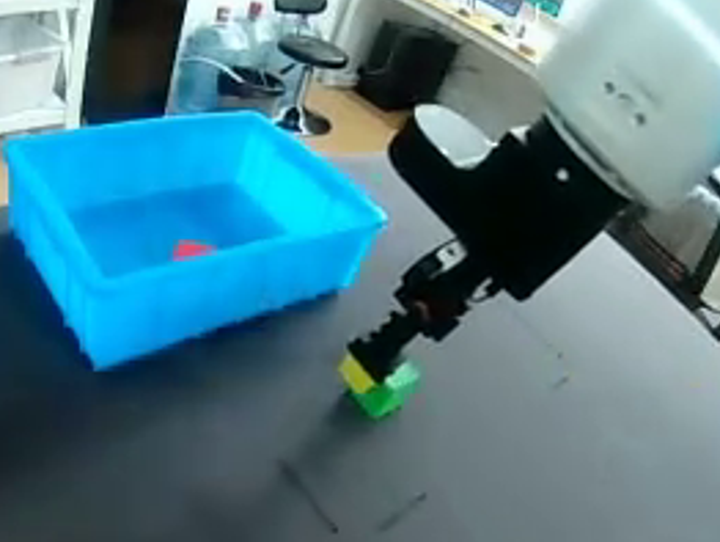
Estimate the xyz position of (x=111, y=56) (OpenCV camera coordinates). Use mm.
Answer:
(-828, -785, 1806)

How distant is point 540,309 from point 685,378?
221 millimetres

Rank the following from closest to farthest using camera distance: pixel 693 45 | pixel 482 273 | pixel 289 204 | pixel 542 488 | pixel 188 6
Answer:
pixel 693 45 < pixel 482 273 < pixel 542 488 < pixel 289 204 < pixel 188 6

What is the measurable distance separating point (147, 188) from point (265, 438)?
238 mm

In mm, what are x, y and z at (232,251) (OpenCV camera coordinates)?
(-72, -12, 325)

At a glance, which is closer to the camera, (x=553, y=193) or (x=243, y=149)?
(x=553, y=193)

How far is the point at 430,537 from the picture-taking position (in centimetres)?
30.6

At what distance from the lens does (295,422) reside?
335 mm

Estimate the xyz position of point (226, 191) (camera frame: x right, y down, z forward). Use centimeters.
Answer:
(-11.5, -7.2, 49.9)

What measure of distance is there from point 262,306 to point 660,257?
5.021 ft

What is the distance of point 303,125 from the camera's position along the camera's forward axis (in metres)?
2.495

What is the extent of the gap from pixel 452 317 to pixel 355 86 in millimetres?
2914

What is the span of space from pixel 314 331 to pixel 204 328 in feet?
0.268

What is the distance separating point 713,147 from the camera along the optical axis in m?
0.204

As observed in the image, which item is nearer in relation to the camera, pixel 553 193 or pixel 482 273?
pixel 553 193

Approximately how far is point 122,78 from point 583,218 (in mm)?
2007

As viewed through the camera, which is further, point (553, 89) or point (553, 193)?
point (553, 193)

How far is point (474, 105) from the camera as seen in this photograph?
120.49 inches

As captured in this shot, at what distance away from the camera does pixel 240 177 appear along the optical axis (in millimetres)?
511

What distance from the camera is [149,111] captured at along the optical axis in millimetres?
2075

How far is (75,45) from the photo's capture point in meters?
1.593

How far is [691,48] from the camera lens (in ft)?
0.617

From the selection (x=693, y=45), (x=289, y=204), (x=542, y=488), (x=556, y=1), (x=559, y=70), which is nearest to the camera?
(x=693, y=45)
